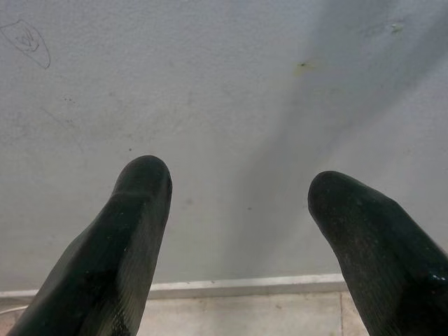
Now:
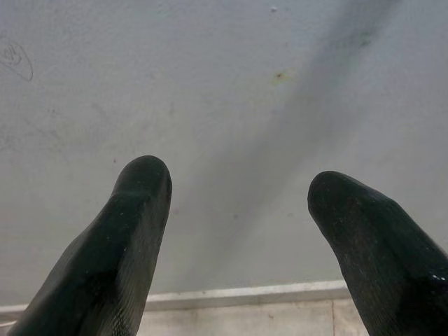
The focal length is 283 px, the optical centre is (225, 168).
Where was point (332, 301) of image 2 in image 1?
[340, 293]
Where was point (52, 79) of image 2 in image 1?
[70, 66]
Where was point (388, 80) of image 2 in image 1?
[416, 71]
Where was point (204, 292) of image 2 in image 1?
[213, 281]
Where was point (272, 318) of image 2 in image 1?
[280, 308]
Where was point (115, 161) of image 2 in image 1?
[130, 151]
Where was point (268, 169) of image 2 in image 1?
[285, 161]
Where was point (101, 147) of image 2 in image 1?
[116, 136]
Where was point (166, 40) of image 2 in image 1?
[188, 27]
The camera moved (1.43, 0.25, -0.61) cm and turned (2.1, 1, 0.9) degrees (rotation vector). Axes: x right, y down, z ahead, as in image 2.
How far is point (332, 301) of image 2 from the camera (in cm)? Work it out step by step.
In image 1: (340, 293)
Lens distortion: small
Without the rotation = (340, 293) rotated by (-2.1, -1, -0.9) degrees = (338, 303)
Shift in x = 338 − 332 = 6 px, too small to triangulate
Depth ≈ 72.1 cm
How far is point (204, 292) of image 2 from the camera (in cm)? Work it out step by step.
In image 1: (213, 281)
Lens distortion: small
Without the rotation = (213, 281) rotated by (-2.1, -1, -0.9) degrees = (210, 294)
Shift in x = 210 − 204 = 6 px, too small to triangulate
Depth ≈ 66.9 cm
